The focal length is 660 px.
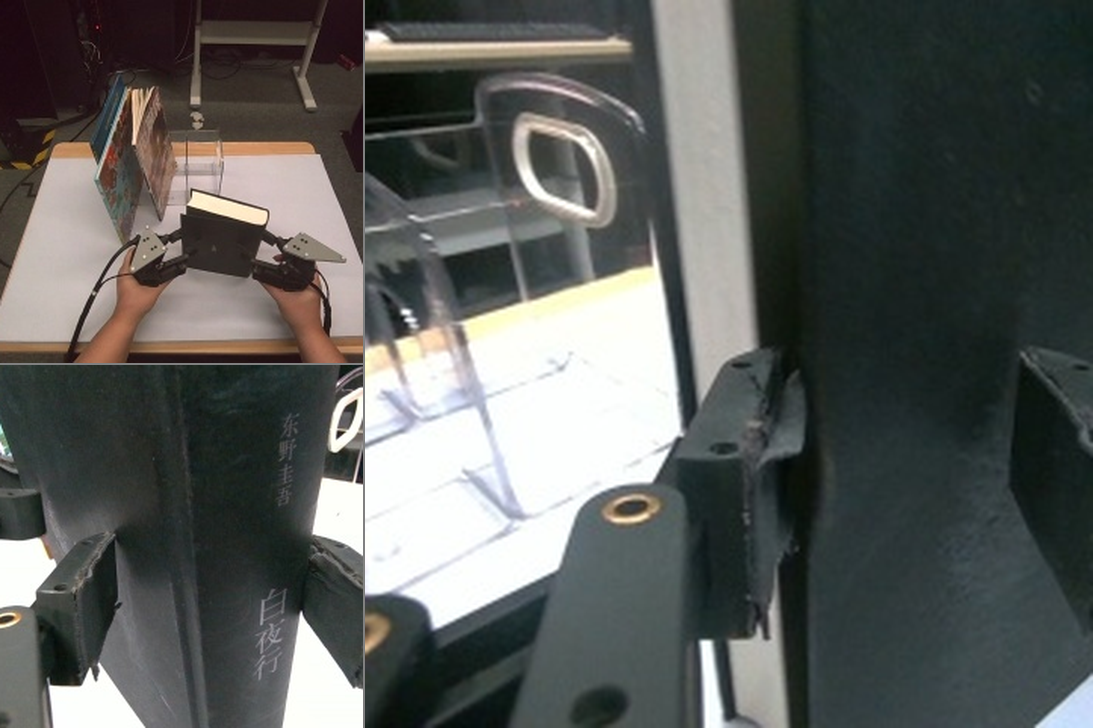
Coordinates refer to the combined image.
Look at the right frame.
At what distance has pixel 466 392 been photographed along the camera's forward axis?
9.60 inches

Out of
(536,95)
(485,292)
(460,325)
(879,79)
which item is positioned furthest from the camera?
(485,292)

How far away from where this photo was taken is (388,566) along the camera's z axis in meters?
0.257

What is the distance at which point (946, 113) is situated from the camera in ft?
0.272

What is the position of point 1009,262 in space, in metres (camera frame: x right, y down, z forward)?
(0.042, -0.015, 0.094)

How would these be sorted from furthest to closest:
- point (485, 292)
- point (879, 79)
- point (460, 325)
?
1. point (485, 292)
2. point (460, 325)
3. point (879, 79)

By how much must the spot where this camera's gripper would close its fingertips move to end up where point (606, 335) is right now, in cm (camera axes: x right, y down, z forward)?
(-10.0, -2.5, 30.3)

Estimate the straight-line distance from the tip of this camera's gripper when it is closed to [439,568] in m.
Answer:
0.205

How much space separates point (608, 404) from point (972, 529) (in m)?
0.255

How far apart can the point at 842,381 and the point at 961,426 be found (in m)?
0.025

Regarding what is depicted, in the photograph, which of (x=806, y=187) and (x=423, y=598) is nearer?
(x=806, y=187)

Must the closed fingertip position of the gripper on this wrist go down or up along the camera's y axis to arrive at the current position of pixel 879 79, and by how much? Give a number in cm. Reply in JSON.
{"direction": "up", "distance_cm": 4.2}

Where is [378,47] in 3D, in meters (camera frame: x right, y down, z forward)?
(-0.629, -0.581, 1.326)

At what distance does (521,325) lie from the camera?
42.8 centimetres

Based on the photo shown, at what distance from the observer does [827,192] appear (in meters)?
0.080

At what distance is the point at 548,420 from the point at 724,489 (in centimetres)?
27.7

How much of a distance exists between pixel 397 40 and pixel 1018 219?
1.601m

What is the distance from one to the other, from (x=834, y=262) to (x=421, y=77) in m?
1.993

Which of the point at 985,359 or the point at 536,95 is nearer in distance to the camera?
the point at 985,359

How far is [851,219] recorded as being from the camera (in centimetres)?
8.2

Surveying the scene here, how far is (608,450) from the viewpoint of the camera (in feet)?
1.009

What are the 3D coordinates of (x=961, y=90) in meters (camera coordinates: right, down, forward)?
(0.030, -0.036, 0.083)

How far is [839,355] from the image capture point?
0.086 meters

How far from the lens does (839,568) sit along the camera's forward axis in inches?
3.67

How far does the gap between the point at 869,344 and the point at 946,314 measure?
0.53 inches

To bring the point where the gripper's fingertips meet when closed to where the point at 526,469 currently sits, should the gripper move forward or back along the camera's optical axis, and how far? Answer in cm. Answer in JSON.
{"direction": "forward", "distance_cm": 19.0}

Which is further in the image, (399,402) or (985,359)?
(399,402)
